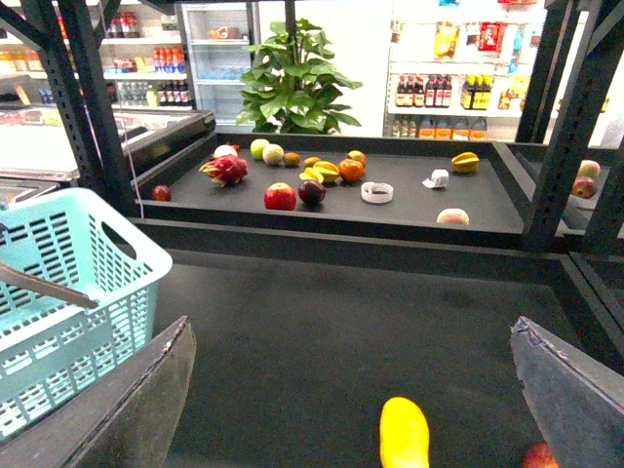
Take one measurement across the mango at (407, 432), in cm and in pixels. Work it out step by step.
Actual size ≈ 6.5 cm
Edge pixels: (379, 432), (429, 432)
Size in pixels = 429 - 379 = 50 px
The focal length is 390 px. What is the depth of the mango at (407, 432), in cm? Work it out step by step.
Depth = focal length · actual size / size in pixels = 390 · 6.5 / 50 = 50.7 cm
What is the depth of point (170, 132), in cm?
135.9
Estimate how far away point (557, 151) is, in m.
0.717
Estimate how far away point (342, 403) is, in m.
0.582
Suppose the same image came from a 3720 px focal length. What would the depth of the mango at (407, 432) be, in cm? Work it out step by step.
Depth = focal length · actual size / size in pixels = 3720 · 6.5 / 50 = 483.6 cm
